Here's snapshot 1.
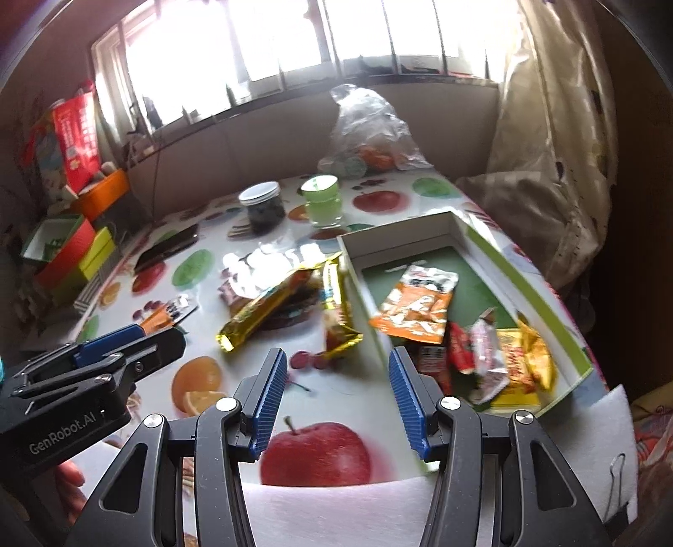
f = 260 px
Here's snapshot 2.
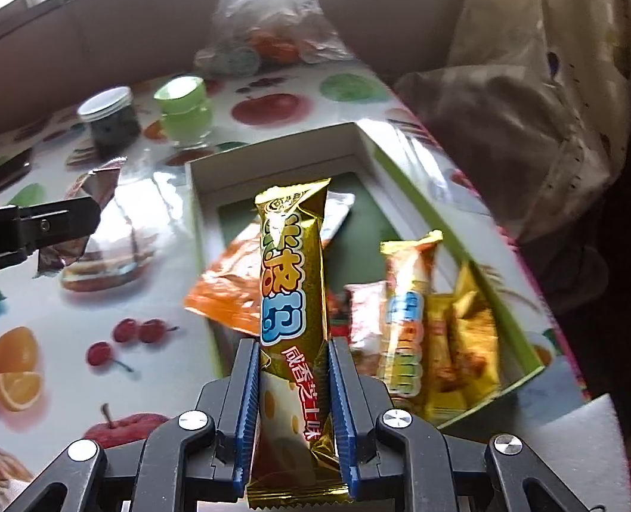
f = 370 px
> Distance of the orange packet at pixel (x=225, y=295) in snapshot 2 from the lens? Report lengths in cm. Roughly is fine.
19
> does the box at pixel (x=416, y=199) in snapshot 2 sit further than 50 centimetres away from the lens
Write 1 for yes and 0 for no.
0
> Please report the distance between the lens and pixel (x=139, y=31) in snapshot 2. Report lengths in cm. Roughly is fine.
51
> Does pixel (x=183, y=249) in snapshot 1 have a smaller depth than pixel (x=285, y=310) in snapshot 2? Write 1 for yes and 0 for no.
0
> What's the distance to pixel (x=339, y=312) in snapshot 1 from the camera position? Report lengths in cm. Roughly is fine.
22
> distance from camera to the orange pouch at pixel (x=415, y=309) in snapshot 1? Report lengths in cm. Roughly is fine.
20
